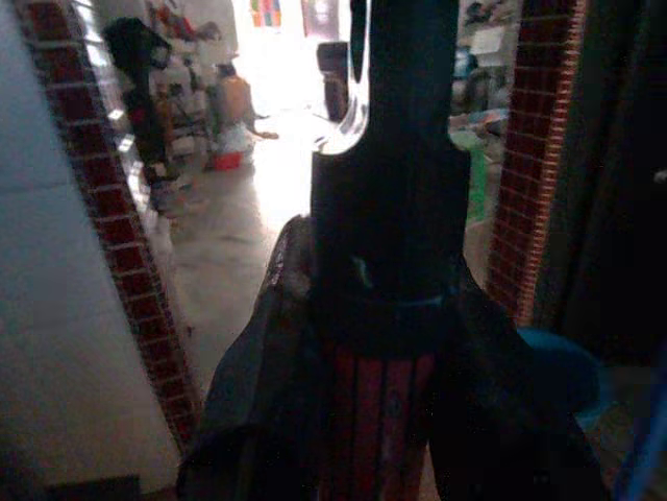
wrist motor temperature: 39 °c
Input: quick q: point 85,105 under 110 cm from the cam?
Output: Yes
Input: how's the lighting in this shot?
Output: it's strongly backlit, with a blown-out bright area at the back and a very dark foreground.
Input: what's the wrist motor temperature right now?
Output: 39 °c
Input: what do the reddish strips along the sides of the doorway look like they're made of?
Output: small tiles or bricks
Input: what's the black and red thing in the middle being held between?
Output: the two dark gripper fingers
